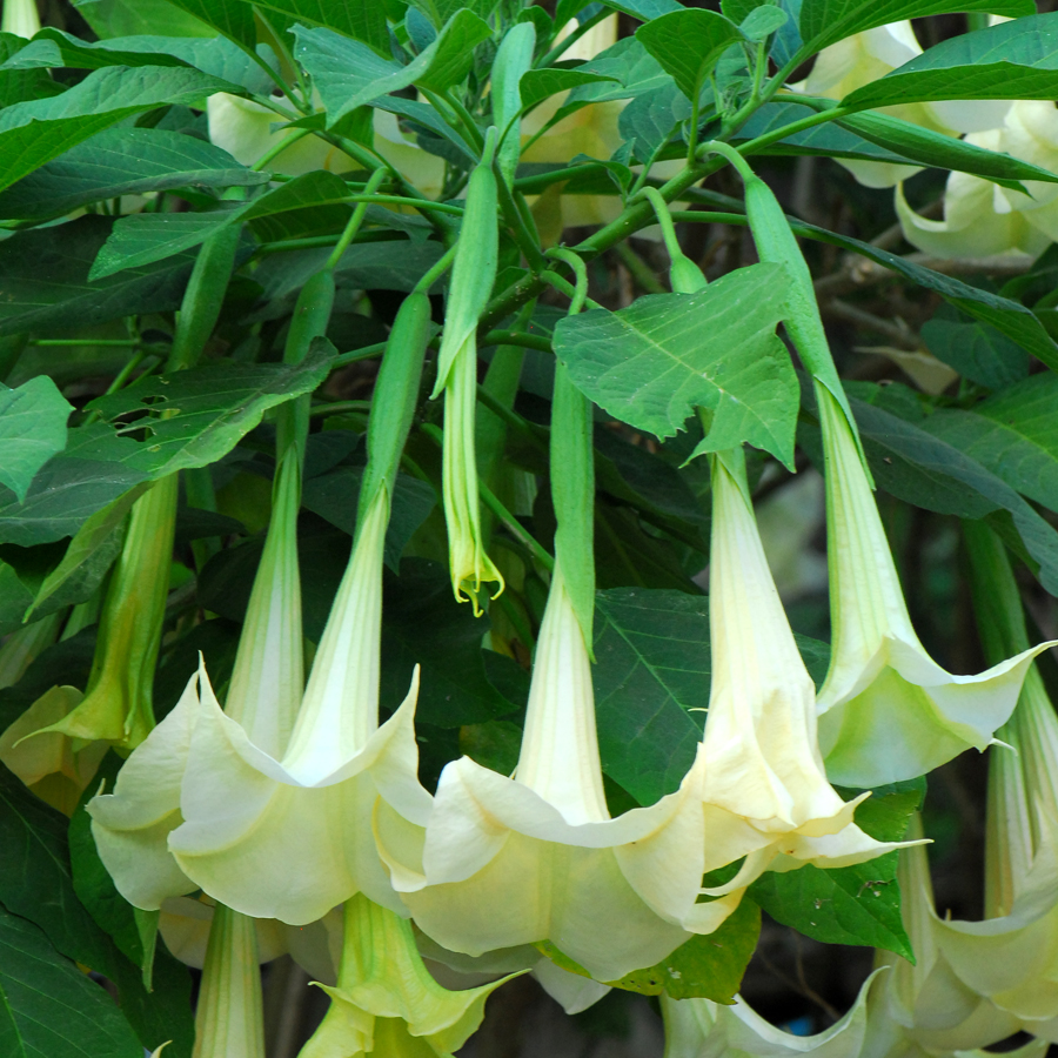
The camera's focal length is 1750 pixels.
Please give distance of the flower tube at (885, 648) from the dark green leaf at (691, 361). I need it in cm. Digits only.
13.2
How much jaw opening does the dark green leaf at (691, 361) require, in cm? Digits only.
6.5
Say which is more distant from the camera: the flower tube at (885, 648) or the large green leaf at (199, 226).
large green leaf
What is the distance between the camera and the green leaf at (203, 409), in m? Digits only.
0.763
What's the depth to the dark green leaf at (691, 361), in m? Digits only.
0.668
